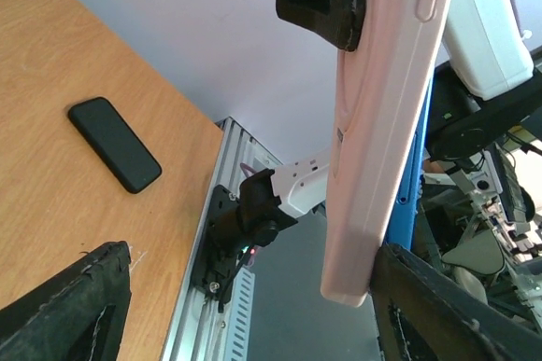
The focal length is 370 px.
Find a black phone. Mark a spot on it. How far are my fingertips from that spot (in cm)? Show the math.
Where the fingertips would meet: at (249, 263), depth ≈ 9.5 cm
Black phone: at (95, 118), depth ≈ 51.8 cm
Ahead = object depth − fingertip depth = 51.8 − 9.5 = 42.3 cm
Right of the fingertips ≈ -21.6 cm
Down from the fingertips ≈ -5.7 cm
Straight-line distance = √(ahead² + right² + down²) = √(42.3² + (-21.6)² + (-5.7)²) = 47.8 cm
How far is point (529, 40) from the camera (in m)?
0.673
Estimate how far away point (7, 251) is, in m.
0.356
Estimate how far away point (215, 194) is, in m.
0.632
